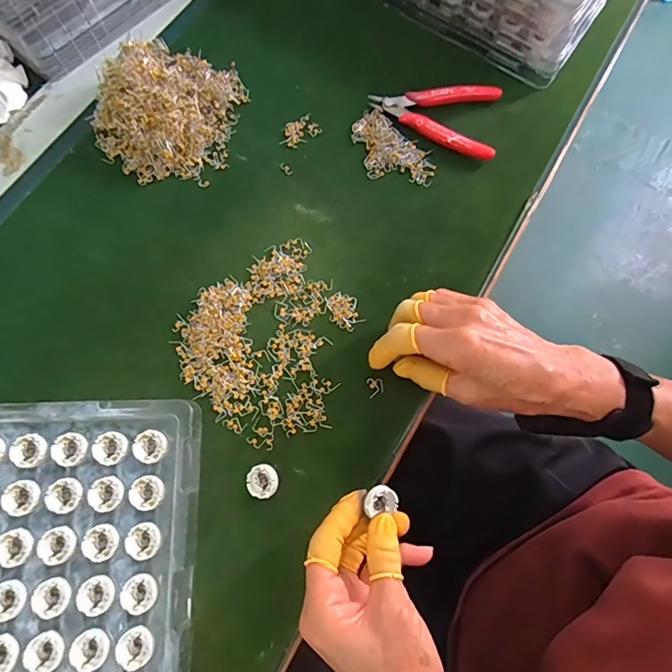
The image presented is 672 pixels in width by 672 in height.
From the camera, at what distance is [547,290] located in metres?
1.274

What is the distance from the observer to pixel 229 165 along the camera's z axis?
40.6 cm

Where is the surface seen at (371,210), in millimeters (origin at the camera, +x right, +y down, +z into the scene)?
(32, -111, 402)

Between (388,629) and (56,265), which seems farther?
(56,265)

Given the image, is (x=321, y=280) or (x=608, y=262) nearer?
(x=321, y=280)

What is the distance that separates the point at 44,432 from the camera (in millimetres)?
324

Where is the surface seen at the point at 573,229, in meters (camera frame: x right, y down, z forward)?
(0.670, -0.301, 1.280)

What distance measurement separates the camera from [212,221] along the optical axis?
15.47 inches

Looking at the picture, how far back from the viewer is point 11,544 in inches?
11.89

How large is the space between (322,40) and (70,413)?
41.0 cm

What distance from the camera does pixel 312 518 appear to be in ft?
1.083

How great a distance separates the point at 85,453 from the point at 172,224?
0.196 meters

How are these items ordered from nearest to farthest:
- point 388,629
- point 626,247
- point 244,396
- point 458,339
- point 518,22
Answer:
point 388,629 → point 458,339 → point 244,396 → point 518,22 → point 626,247

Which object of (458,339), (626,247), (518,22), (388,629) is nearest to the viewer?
(388,629)

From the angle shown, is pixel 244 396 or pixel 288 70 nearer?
pixel 244 396

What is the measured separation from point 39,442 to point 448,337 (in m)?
0.293

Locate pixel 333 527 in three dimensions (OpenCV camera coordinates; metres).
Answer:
(-0.001, 0.120, 0.286)

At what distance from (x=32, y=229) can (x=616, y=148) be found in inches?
57.30

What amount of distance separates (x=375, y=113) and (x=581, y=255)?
3.469 feet

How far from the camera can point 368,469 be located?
13.42 inches

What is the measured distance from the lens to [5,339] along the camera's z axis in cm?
35.5

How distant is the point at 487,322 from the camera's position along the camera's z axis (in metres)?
0.299

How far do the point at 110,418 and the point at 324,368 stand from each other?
0.523 feet
